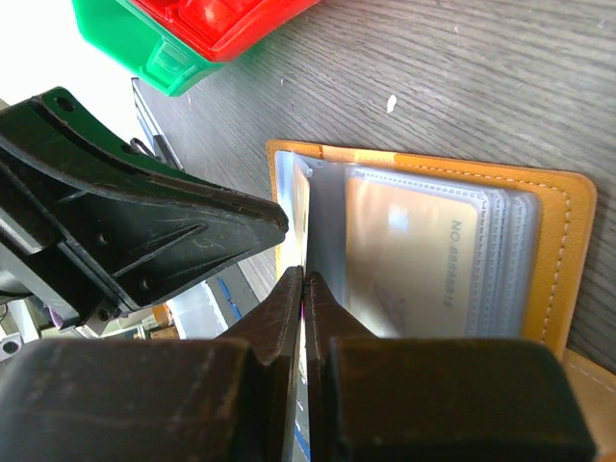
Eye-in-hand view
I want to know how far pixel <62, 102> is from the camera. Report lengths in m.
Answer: Approximately 0.166 meters
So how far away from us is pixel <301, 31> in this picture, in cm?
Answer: Approximately 15.8 centimeters
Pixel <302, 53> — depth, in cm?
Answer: Approximately 16.2 centimeters
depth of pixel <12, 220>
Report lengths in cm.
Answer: Approximately 14.1 centimeters
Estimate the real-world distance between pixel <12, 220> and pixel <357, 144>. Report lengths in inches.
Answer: Approximately 5.3 inches
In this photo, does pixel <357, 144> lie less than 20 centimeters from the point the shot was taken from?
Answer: Yep
